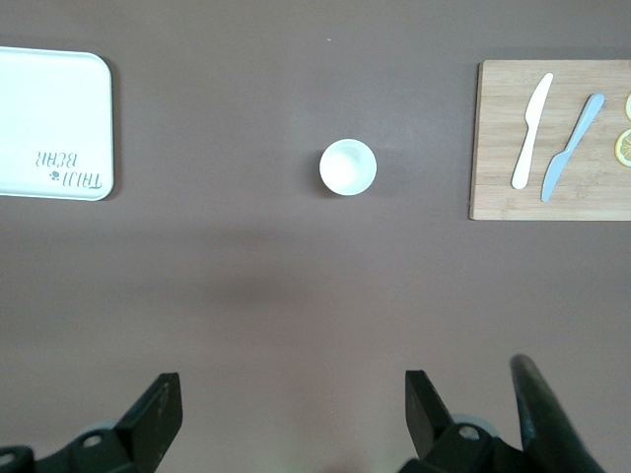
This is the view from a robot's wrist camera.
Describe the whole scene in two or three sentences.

The camera looks down at a plain grey-brown surface with a pale tray at the left, a small white round item near the middle, and a wooden board at the right. Two knives and some partly visible yellow citrus slices or pictures of them are on the board. Black gripper parts show along the bottom edge.

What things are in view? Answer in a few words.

Pale tray, white round item, wooden board, two knives, citrus slices, black gripper

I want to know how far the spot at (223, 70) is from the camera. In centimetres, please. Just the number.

57.7

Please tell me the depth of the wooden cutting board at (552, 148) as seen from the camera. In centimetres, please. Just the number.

57.8

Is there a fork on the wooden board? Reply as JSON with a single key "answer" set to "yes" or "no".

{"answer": "no"}

